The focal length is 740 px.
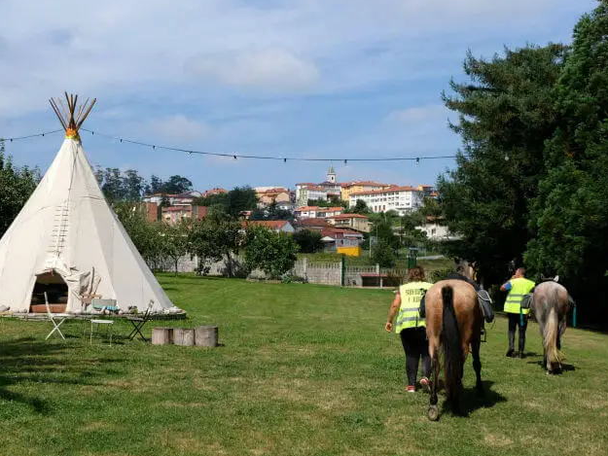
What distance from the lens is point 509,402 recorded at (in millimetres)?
10174

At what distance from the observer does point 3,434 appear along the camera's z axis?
742 cm

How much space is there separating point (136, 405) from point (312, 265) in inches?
1660

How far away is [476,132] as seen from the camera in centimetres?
3059

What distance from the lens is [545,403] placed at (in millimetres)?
10216

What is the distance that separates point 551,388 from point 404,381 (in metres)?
2.21

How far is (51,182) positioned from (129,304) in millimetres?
4728

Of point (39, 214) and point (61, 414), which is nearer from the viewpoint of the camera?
point (61, 414)

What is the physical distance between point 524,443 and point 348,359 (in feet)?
19.4

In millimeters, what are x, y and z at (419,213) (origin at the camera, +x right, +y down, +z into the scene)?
(6022, -758, 39195)

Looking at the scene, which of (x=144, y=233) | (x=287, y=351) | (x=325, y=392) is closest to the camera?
(x=325, y=392)

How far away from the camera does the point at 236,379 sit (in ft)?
36.2

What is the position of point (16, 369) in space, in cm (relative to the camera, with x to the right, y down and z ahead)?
(-433, 214, 1097)

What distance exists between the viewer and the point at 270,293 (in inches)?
1420

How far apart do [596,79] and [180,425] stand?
21.8 meters

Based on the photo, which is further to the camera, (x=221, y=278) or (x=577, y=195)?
(x=221, y=278)

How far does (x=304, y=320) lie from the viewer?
877 inches

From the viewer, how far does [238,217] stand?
57.6 m

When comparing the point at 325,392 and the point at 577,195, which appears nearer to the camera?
the point at 325,392

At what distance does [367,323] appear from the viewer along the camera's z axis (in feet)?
73.0

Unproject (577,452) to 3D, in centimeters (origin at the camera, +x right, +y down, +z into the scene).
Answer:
(279, 230, 774)

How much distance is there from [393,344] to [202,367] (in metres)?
5.62

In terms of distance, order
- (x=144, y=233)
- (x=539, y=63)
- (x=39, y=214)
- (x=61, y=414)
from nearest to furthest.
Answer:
1. (x=61, y=414)
2. (x=39, y=214)
3. (x=539, y=63)
4. (x=144, y=233)
